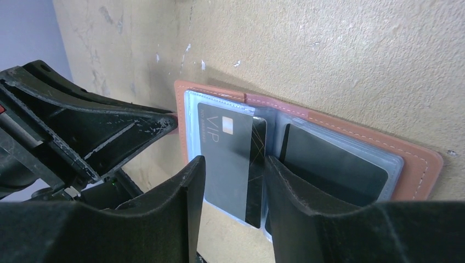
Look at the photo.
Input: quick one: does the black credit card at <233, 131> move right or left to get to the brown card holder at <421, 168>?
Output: right
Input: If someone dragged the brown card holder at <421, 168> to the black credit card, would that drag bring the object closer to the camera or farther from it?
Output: farther
